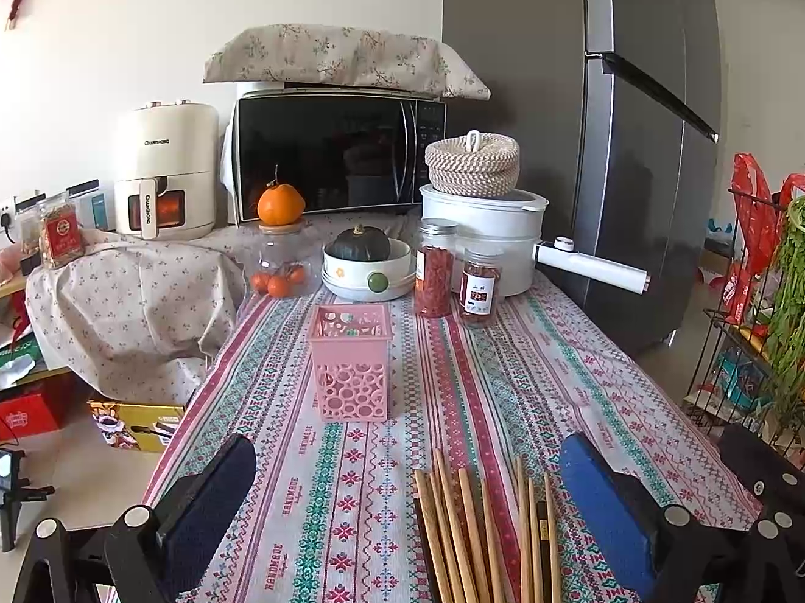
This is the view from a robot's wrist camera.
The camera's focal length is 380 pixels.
Operator: With the gripper fingers opening to 4 cm, is the pink perforated basket located at (357, 386) too wide to fit between them?
Robot: Yes.
Operator: Measured from the camera, is the squash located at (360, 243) farther or closer than the pink perforated basket located at (357, 386)?
Robot: Farther.
Operator: In the image, going from the squash to the pink perforated basket located at (357, 386), is the direction up or down?
Robot: Down.
